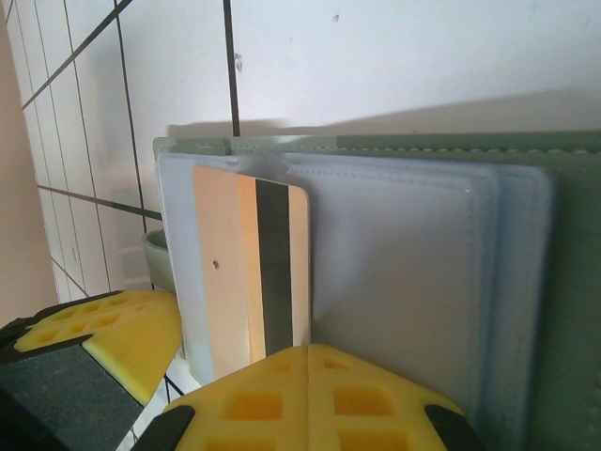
shift to point the gripper at the tan credit card at (225,272): left: 1.0 inches, then up: 0.4 inches
fingertip plane to the tan credit card at (225,272): 1.1 inches
